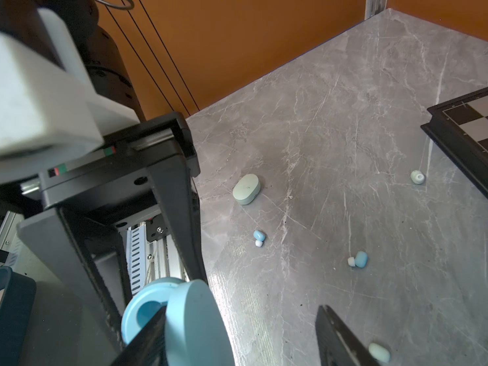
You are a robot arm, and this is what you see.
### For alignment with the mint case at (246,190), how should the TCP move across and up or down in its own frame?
right: 0.6 centimeters / down: 10.1 centimeters

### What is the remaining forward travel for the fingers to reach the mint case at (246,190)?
31.3 centimeters

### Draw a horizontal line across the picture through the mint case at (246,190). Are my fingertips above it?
no

